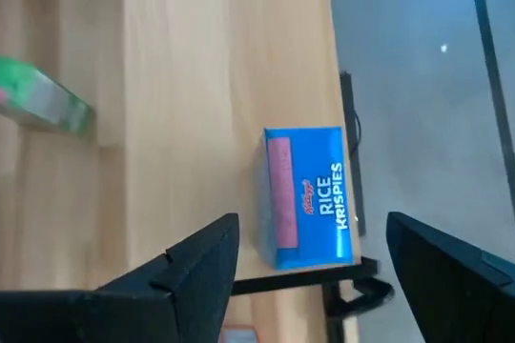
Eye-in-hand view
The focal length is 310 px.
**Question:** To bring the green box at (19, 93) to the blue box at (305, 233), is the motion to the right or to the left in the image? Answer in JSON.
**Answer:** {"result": "right"}

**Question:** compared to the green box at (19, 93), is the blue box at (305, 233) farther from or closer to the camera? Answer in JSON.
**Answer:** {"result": "closer"}

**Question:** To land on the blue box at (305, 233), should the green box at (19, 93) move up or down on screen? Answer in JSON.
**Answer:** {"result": "down"}

